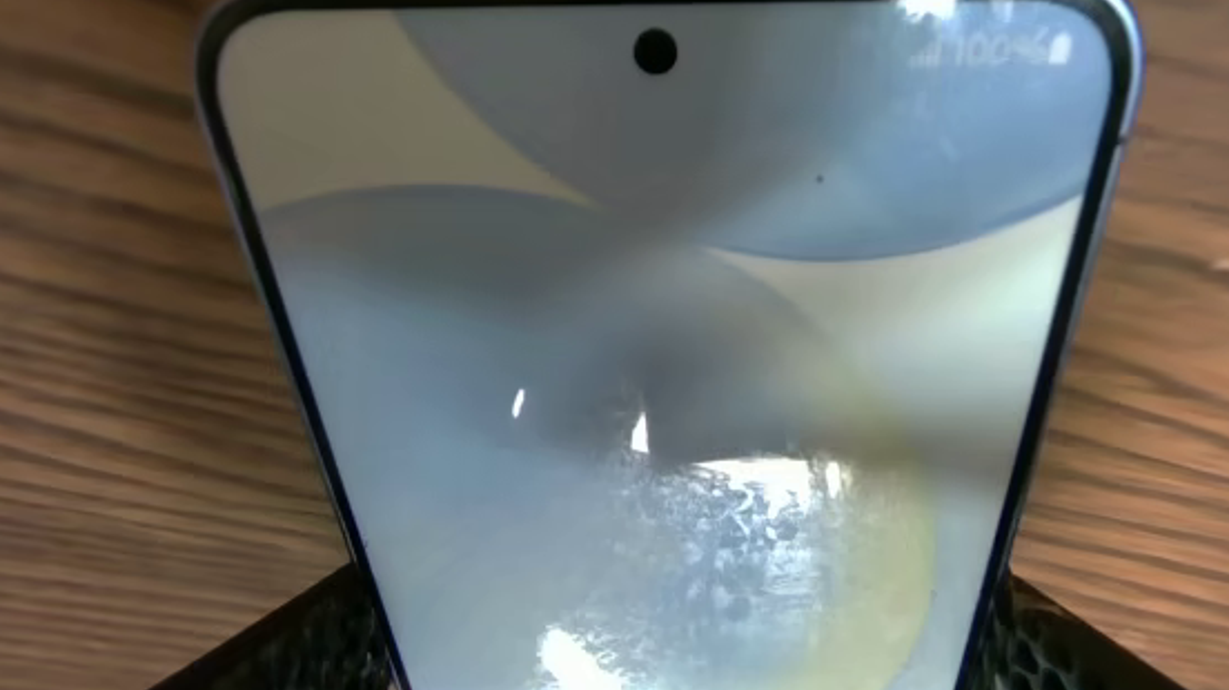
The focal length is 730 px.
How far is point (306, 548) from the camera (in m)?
0.096
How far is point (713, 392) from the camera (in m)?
0.069
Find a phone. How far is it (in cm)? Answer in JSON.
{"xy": [671, 219], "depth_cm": 6.1}
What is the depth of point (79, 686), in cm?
11.1
